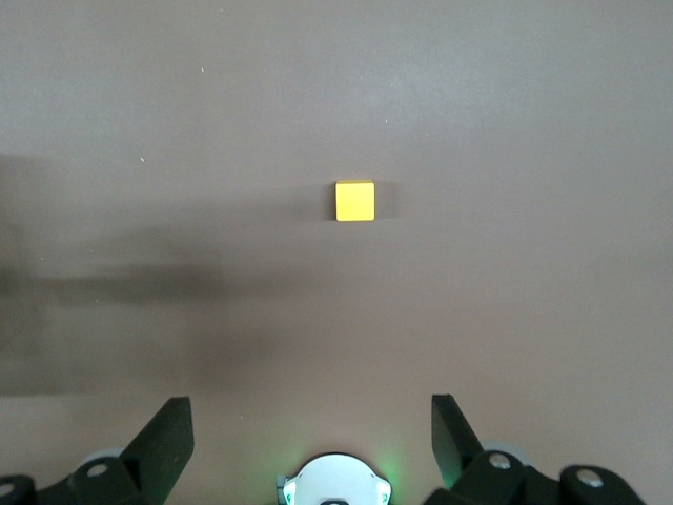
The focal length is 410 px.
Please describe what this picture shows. A small yellow block rests on a plain grey surface, with two black gripper fingers and a rounded white component with greenish lights visible along the bottom edge.
What's the range from the camera to pixel (272, 400)? (Unit: centimetres) 68
Range to pixel (378, 164)? (Unit: centimetres) 57
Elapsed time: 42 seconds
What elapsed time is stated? 42 seconds
Which is further off, pixel (29, 458) or the block at (354, 203)? pixel (29, 458)
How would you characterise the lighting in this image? The lighting is soft and uneven, with blurred shadows on the left side.
